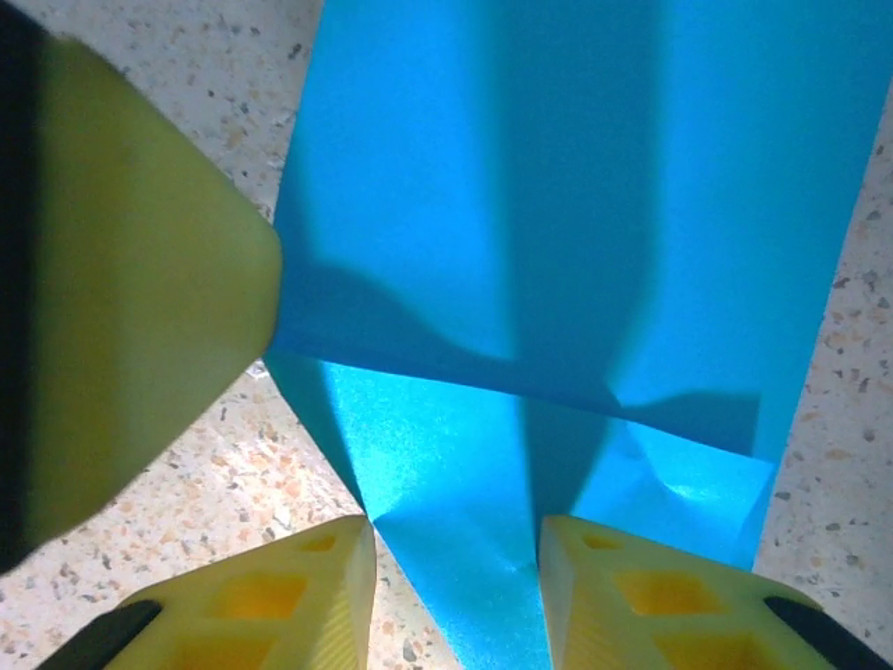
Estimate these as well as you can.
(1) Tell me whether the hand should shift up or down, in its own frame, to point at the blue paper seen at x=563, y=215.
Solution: up
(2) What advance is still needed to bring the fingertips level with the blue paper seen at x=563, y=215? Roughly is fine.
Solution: 0.03 m
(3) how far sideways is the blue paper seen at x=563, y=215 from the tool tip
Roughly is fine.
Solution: 0.02 m right
